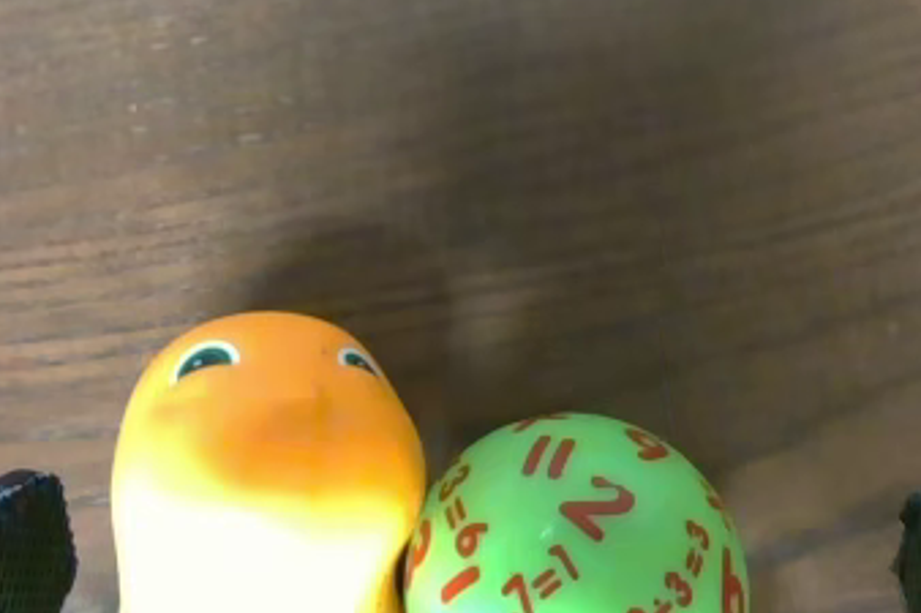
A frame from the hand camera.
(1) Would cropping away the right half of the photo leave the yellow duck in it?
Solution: yes
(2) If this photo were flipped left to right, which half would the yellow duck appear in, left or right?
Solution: right
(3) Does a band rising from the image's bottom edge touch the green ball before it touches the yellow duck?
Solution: yes
